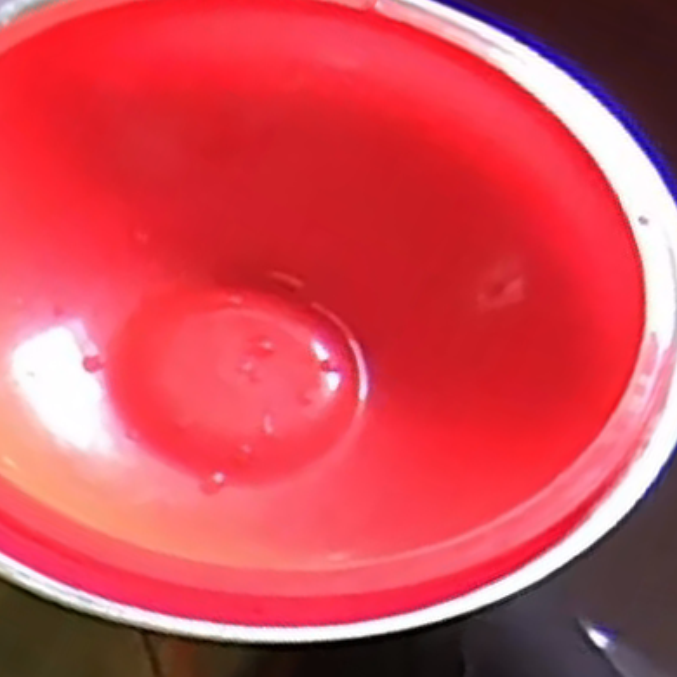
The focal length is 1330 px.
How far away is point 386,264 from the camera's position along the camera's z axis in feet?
1.603

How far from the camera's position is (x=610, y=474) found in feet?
1.265

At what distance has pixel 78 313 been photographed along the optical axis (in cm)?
48.0

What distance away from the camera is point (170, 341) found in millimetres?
479

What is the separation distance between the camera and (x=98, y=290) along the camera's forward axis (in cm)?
47.9

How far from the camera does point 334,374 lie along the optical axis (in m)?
0.485

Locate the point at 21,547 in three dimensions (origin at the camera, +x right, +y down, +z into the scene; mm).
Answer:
(-84, 56, 347)

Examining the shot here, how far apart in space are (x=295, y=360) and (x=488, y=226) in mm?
82

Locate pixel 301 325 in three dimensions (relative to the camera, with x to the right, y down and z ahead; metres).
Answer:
(-0.014, -0.004, 0.496)

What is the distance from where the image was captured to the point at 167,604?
34.2cm

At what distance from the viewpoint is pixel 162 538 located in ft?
1.335

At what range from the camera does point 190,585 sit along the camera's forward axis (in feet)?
1.127

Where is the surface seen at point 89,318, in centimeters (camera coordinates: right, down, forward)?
(-9.0, -0.7, 47.9)
